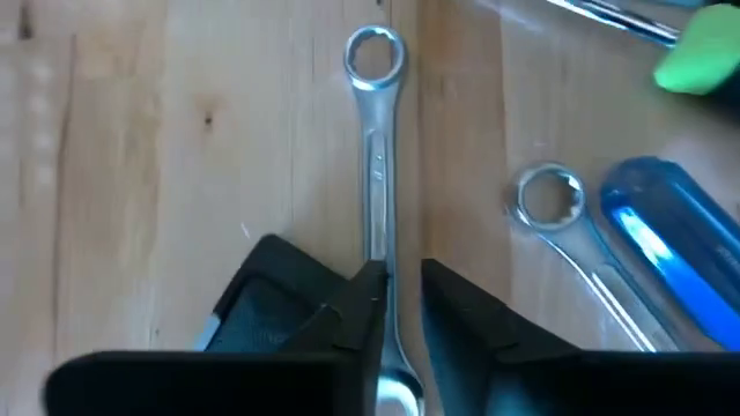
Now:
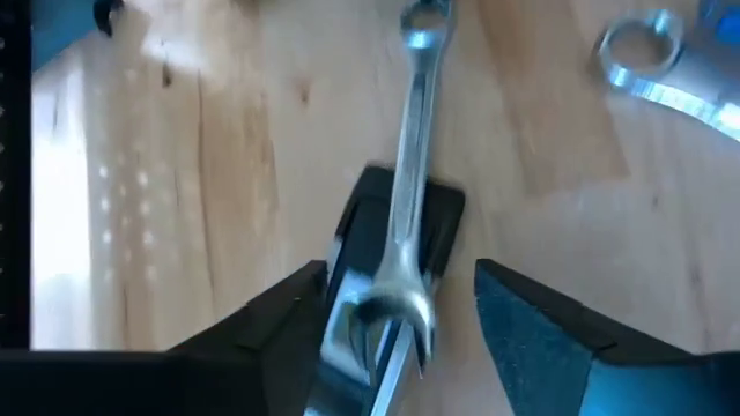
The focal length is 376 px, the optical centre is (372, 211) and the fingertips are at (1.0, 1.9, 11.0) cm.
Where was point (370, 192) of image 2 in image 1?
[265, 269]
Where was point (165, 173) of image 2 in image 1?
[9, 156]
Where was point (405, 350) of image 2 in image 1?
out of view
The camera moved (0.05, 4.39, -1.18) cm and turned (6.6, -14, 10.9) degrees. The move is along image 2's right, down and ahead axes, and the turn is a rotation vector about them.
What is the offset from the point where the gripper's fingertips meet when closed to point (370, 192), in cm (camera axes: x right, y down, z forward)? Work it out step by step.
Same point in image 1: (265, 269)
Lens distortion: small
Corrected for the turn = (265, 269) rotated by (-6.6, 14, -10.9) degrees = (374, 322)
Shift in y = 322 − 192 = 130 px
Pixels from centre = 322 − 211 = 111 px
Depth = (focal length × move down − pixels from centre × move ahead) ÷ shift = (376 × 4.39 − 111 × (-1.18)) ÷ 130 = (1650.64 − (-130.98)) ÷ 130 = 1781.62 ÷ 130 = 13.7 cm
Right of the camera = (x − centre x) × depth ÷ focal length = (370 − 372) × 13.7 ÷ 376 = -0.1 cm
Down from the camera = (y − centre y) × depth ÷ focal length = (192 − 211) × 13.7 ÷ 376 = -0.7 cm
Offset = (right, down, depth) − fingertips = (-0.1, -0.7, 13.7) − (1.0, 1.9, 11.0) = (-1.1, -2.6, 2.7) cm
Between the fingers? no
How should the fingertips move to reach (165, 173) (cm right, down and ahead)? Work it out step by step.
Same point in image 1: (9, 156)
Lens distortion: small
Corrected for the turn = (9, 156) rotated by (-6.6, 14, -10.9) degrees = (155, 255)
Shift in y = 255 − 173 = 82 px
Pixels from centre = 255 − 211 = 44 px
Depth = (focal length × move down − pixels from centre × move ahead) ÷ shift = (376 × 4.39 − 44 × (-1.18)) ÷ 82 = (1650.64 − (-51.92)) ÷ 82 = 1702.56 ÷ 82 = 20.8 cm
Right of the camera = (x − centre x) × depth ÷ focal length = (165 − 372) × 20.8 ÷ 376 = -11.5 cm
Down from the camera = (y − centre y) × depth ÷ focal length = (173 − 211) × 20.8 ÷ 376 = -2.1 cm
Offset = (right, down, depth) − fingertips = (-11.5, -2.1, 20.8) − (1.0, 1.9, 11.0) = (-12.5, -4.0, 9.8) cm
Between the fingers? no
